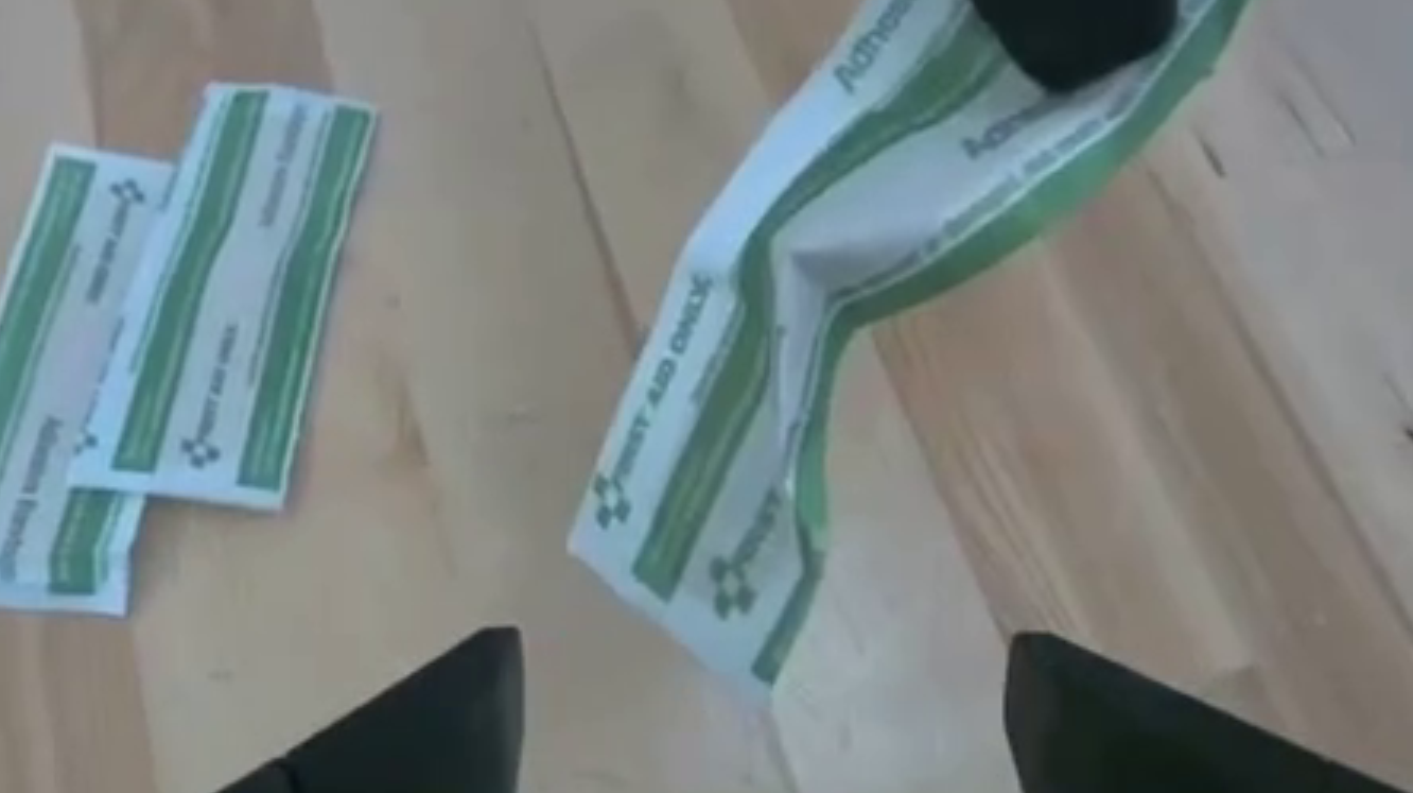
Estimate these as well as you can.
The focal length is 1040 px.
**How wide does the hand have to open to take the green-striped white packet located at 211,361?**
35 mm

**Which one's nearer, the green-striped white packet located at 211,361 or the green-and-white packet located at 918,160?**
The green-and-white packet

